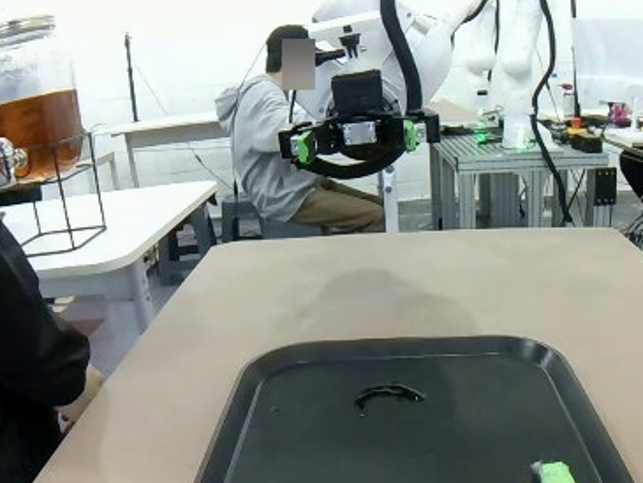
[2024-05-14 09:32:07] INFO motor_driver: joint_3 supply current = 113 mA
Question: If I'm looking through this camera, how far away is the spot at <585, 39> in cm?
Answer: 234.0

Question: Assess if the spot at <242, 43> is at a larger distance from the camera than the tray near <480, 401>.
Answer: yes

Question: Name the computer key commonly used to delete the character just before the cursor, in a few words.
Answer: The Backspace key

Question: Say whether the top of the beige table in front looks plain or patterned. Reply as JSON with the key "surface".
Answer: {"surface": "plain"}

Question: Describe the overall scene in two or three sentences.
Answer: A dark tray rests on a beige table in a bright workspace, with a curved black object lying on it. Behind the table, a person in a grey hoodie sits near white robotic equipment and a black gripper with green parts. A glass dispenser of amber liquid stands on a white table to the left, and part of someone in dark clothing is visible at the left edge.

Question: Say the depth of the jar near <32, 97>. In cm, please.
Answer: 89.3

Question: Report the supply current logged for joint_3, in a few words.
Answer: 113 mA

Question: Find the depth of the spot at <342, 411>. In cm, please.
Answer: 46.2

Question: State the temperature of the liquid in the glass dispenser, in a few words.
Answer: Can't tell from the photo.

